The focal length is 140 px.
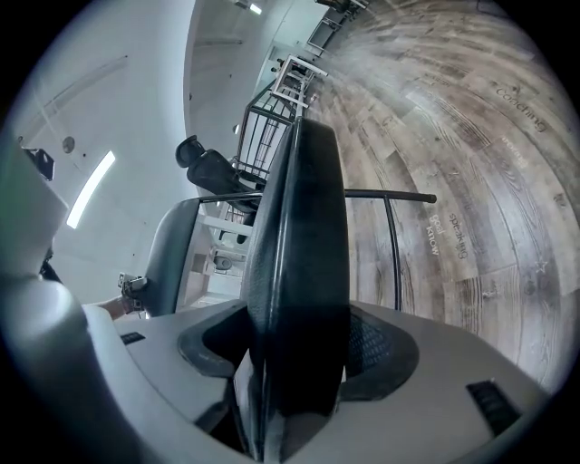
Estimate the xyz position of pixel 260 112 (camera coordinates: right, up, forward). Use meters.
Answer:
(-0.541, 2.017, 1.851)

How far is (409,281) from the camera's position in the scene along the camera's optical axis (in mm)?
325

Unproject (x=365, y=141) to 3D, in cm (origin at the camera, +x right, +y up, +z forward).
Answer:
(39.4, 48.8, 61.0)

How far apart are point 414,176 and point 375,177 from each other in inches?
7.20

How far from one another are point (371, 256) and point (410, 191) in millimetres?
274

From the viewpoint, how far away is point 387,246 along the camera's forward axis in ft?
1.39

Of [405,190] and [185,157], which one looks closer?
[405,190]

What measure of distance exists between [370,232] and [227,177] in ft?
3.54

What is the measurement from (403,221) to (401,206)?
0.189 feet

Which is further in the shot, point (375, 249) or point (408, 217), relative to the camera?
point (375, 249)

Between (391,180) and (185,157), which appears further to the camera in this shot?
(185,157)

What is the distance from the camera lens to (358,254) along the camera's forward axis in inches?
21.29

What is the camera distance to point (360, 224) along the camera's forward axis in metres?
0.57

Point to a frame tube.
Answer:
(389, 196)

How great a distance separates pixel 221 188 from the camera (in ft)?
3.18

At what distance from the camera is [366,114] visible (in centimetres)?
61.5

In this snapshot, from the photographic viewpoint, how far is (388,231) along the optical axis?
0.43 m

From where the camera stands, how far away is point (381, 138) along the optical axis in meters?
0.51
